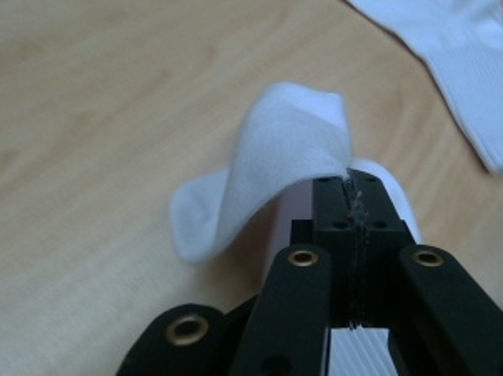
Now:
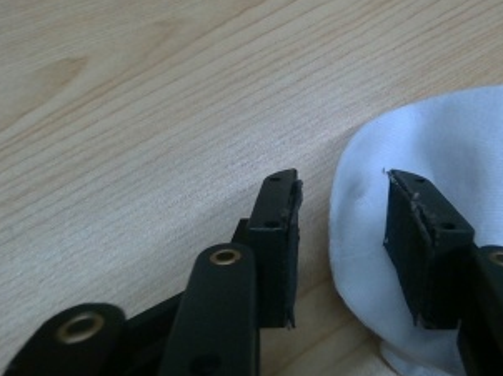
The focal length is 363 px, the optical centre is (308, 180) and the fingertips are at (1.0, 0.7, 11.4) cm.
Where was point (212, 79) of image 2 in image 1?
[118, 151]
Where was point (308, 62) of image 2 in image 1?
[194, 132]
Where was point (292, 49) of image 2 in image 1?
[182, 122]
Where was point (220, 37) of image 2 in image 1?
[123, 120]
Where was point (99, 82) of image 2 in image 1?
[27, 166]
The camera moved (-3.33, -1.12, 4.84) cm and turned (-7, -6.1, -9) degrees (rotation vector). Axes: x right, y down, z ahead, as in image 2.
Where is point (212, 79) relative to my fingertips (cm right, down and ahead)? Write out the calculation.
Match in image 1: (118, 151)
Lens distortion: small
Corrected for the turn = (118, 151) rotated by (7, 6.1, 9) degrees = (171, 82)
Parallax in x = 171 - 212 = -41 px
Pixels from centre = 171 - 308 = -137 px
Depth = (focal length * move right - pixels from centre * move ahead) / parallax = (363 * (-3.33) - (-137) * 4.84) / (-41) = (-1208.79 - (-663.08)) / (-41) = -545.71 / (-41) = 13.3 cm
Right of the camera = (x - centre x) * depth / focal length = (212 - 308) * 13.3 / 363 = -3.5 cm
Down from the camera = (y - centre y) * depth / focal length = (79 - 180) * 13.3 / 363 = -3.7 cm
Offset = (right, down, depth) - fingertips = (-3.5, -3.7, 13.3) - (1.0, 0.7, 11.4) = (-4.5, -4.4, 1.9) cm
If I closed now, would that point be between the fingertips? no
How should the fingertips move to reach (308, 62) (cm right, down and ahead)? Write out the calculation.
Match in image 1: (194, 132)
Lens distortion: small
Corrected for the turn = (194, 132) rotated by (7, 6.1, 9) degrees = (245, 73)
Parallax in x = 245 - 308 = -63 px
Pixels from centre = 245 - 308 = -63 px
Depth = (focal length * move right - pixels from centre * move ahead) / parallax = (363 * (-3.33) - (-63) * 4.84) / (-63) = (-1208.79 - (-304.92)) / (-63) = -903.87 / (-63) = 14.3 cm
Right of the camera = (x - centre x) * depth / focal length = (308 - 308) * 14.3 / 363 = 0.0 cm
Down from the camera = (y - centre y) * depth / focal length = (62 - 180) * 14.3 / 363 = -4.6 cm
Offset = (right, down, depth) - fingertips = (0.0, -4.6, 14.3) - (1.0, 0.7, 11.4) = (-1.0, -5.3, 2.9) cm
If I closed now, would that point be between the fingertips? no
